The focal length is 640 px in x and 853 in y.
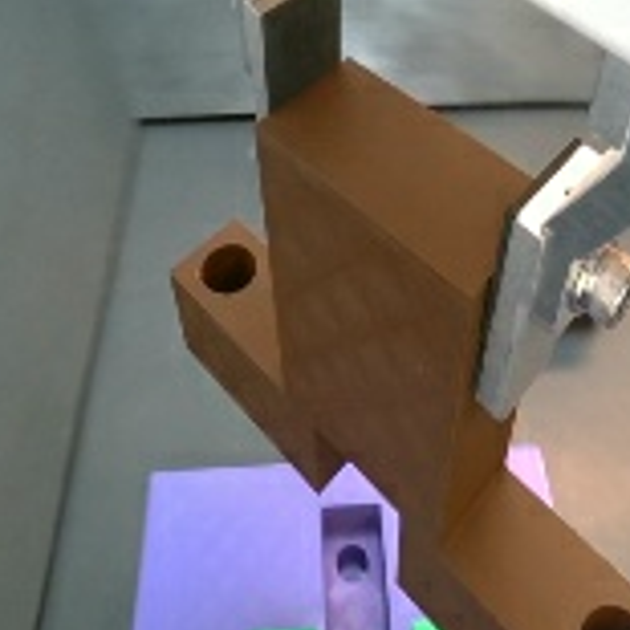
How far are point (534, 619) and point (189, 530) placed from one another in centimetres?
23.0

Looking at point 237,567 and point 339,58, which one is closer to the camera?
point 339,58

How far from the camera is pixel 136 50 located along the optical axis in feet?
2.138

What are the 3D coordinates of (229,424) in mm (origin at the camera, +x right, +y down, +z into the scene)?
(-61, 59, 458)

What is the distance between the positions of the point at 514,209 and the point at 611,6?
0.160 ft

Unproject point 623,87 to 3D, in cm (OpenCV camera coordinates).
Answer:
(4.7, -2.6, 9.6)

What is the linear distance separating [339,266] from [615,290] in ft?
0.215

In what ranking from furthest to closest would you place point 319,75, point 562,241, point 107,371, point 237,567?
point 107,371 > point 237,567 > point 319,75 > point 562,241

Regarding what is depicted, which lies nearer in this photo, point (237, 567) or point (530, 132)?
point (237, 567)

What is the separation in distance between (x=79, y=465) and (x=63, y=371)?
0.177 feet

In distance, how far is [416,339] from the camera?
13.9 cm

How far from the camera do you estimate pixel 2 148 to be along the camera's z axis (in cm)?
50.2

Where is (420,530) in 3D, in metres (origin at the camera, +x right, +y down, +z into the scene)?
(0.030, 0.046, 0.177)

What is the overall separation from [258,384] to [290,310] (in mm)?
50

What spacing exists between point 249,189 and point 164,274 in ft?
0.350

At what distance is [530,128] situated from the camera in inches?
25.00

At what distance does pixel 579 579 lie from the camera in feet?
0.554

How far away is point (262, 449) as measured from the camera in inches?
17.54

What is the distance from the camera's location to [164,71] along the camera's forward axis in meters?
0.652

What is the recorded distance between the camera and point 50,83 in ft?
1.883

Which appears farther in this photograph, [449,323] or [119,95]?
[119,95]

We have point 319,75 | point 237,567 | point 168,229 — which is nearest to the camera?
point 319,75

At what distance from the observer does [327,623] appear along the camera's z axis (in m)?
0.339
